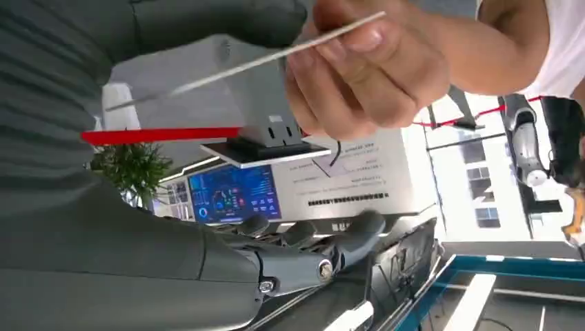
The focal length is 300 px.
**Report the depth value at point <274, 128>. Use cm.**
124.6 centimetres

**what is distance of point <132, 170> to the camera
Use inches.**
92.7 inches

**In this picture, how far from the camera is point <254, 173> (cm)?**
571.7 centimetres

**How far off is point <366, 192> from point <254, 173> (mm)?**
2117 millimetres

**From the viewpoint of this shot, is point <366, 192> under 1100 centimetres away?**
Yep

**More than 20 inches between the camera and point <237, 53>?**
Yep

